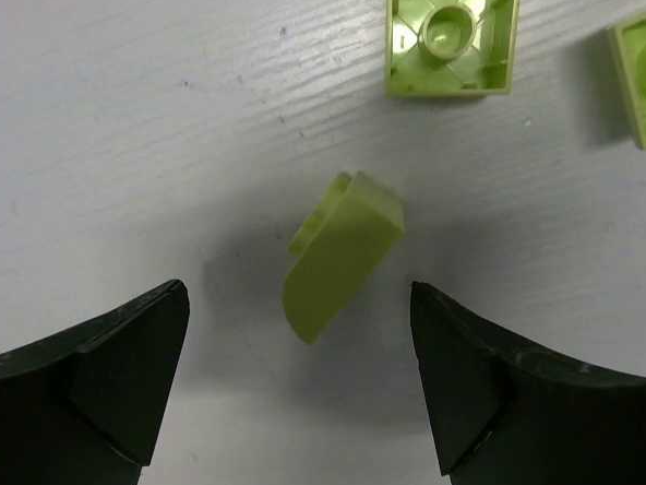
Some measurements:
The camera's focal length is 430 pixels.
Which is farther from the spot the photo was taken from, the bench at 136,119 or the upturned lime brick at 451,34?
bench
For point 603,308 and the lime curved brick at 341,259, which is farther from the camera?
point 603,308
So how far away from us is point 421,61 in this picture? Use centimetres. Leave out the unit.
12
